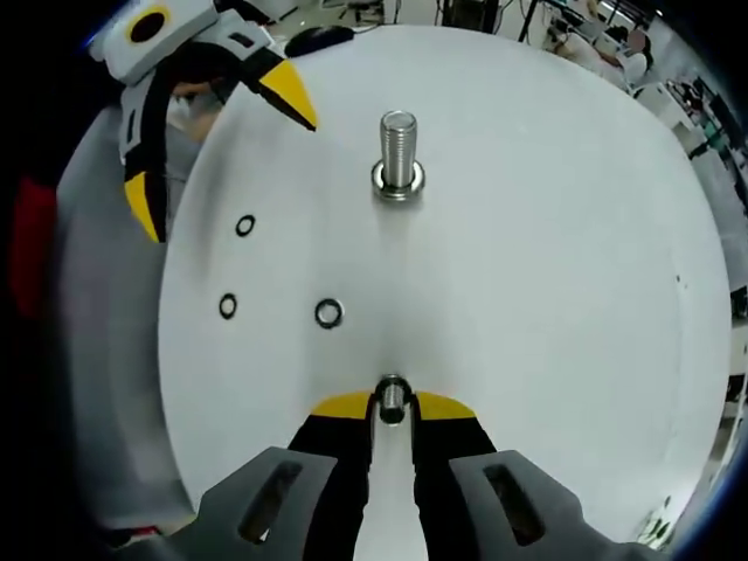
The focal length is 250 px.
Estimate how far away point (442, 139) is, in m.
0.176
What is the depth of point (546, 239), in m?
0.153
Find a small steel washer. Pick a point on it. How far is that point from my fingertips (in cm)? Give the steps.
Where the fingertips would meet: pixel (389, 398), depth ≈ 12.5 cm
Small steel washer: pixel (329, 303), depth ≈ 15.2 cm
Ahead = object depth - fingertip depth = 15.2 - 12.5 = 2.7 cm
Right of the fingertips ≈ -3.7 cm
Down from the fingertips ≈ -5.1 cm
Distance = √(ahead² + right² + down²) = √(2.7² + (-3.7)² + (-5.1)²) = 6.9 cm
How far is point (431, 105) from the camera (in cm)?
18.6
